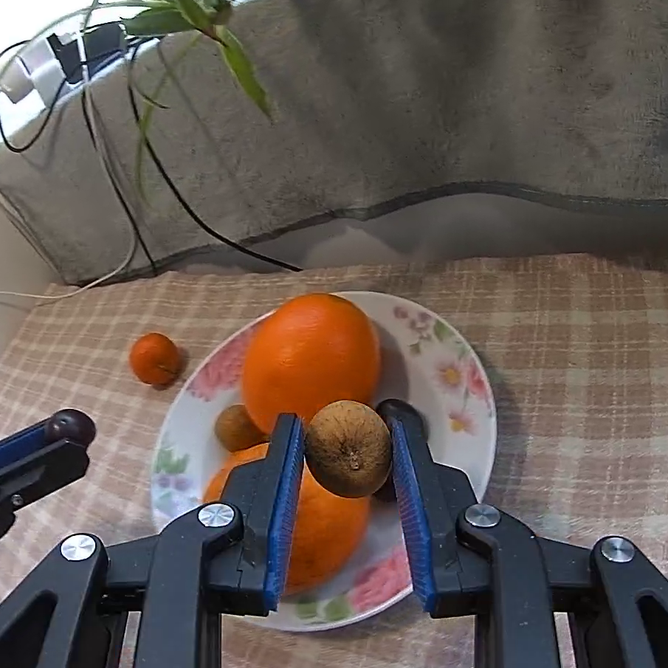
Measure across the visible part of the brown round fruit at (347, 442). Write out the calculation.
Real size ≈ 2.9 cm
Endpoints: (345, 400), (351, 498)
Size in the image = √((351 − 345)² + (498 − 400)²) = 98 px
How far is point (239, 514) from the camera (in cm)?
7.9
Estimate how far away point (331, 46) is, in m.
0.221
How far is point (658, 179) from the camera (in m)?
0.174
